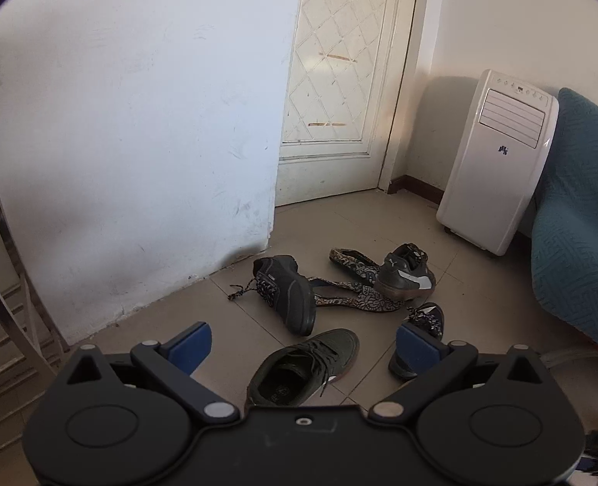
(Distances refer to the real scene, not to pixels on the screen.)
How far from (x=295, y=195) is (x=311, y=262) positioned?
374 millimetres

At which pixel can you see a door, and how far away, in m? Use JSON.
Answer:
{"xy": [336, 90], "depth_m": 0.951}

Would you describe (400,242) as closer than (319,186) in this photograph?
Yes

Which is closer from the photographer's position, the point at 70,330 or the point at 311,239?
the point at 70,330

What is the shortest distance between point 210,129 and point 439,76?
1188 mm

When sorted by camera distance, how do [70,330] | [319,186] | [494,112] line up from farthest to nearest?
[319,186]
[494,112]
[70,330]

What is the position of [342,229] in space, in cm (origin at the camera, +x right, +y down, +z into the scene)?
(15.3, -4.8, 101.4)

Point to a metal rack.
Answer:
[12, 302]

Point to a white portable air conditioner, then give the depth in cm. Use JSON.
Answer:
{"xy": [498, 159], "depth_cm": 82.2}

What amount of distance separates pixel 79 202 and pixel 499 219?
1244 mm

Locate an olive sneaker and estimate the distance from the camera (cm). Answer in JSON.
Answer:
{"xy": [305, 367], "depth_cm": 44.7}

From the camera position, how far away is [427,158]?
1.323 meters

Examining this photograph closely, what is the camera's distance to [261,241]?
81.9 centimetres

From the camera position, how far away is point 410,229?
1.092 meters

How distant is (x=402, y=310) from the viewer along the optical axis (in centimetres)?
70.6

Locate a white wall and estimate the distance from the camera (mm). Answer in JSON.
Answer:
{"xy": [143, 167], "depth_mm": 462}

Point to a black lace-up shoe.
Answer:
[286,290]

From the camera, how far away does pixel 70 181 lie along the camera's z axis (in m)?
0.359

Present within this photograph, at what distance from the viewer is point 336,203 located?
119.2 cm

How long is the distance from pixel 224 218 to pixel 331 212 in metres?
0.534

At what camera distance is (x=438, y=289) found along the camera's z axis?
799mm

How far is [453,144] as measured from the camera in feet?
3.941

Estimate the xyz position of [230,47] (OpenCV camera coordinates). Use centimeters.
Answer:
(-13.5, -38.3, 45.8)
